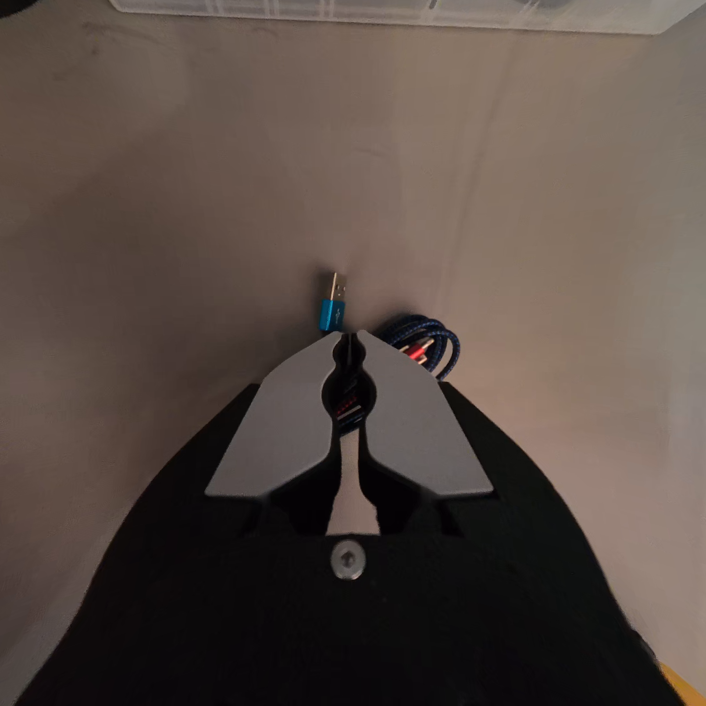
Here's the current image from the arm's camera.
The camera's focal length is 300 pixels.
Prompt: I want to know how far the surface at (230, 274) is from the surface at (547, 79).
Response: 19 centimetres

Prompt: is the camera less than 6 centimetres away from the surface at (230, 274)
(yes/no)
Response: no

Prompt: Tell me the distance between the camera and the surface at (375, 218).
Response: 15 centimetres

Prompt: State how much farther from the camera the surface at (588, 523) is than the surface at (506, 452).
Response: 12 centimetres

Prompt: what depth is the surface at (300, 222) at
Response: 14 centimetres

